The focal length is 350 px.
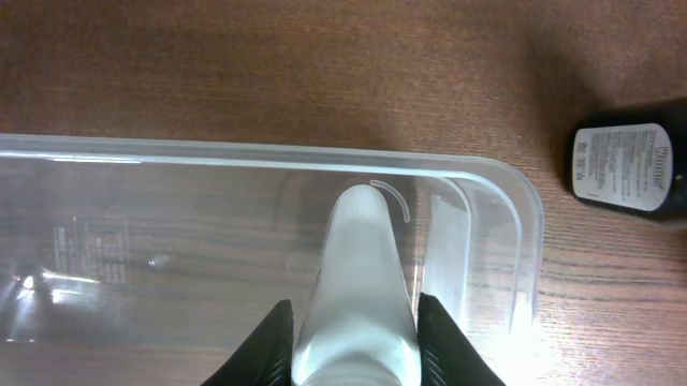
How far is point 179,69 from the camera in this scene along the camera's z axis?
0.188 metres

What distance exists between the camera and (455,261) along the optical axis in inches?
7.73

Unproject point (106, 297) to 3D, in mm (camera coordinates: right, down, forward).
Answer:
(-139, 63, 205)

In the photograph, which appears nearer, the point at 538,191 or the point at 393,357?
the point at 393,357

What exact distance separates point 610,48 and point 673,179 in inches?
3.74

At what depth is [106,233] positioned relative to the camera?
0.200 meters

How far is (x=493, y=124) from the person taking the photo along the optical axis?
19.0 centimetres

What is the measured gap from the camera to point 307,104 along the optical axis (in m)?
0.190

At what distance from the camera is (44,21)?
186mm

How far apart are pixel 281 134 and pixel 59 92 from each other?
12.5cm

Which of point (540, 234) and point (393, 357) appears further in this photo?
point (540, 234)

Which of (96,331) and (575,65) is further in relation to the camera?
(96,331)

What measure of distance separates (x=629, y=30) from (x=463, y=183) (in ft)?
0.391

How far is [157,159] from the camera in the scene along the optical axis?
0.636 ft

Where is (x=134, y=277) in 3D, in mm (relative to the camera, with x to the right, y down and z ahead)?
(-121, 50, 203)

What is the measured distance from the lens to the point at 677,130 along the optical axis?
127 mm

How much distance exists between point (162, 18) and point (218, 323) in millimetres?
174

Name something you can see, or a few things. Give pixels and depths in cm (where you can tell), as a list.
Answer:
- white bottle (361,280)
- tub (214,151): 19.3 cm
- white label (628,172): 14.4 cm
